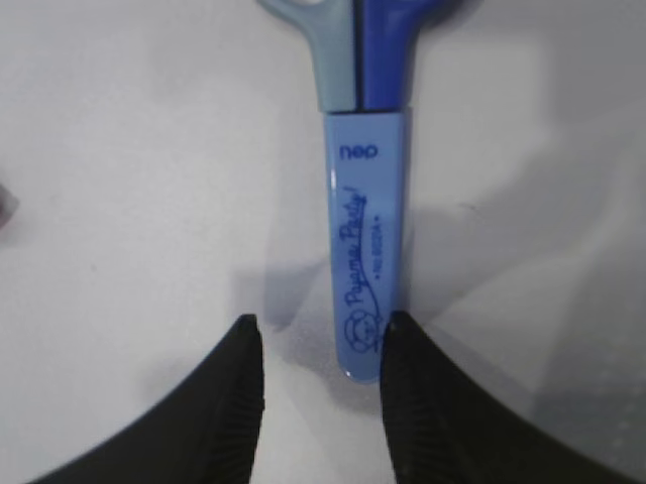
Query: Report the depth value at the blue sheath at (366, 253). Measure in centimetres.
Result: 12.0 centimetres.
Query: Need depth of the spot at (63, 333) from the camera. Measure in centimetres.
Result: 13.9 centimetres.
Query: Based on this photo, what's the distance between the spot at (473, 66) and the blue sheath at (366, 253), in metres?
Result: 0.050 metres.
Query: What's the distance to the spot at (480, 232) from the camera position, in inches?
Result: 4.8 inches.
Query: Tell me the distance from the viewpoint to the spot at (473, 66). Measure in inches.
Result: 4.5 inches.
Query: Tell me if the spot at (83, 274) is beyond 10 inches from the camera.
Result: No.
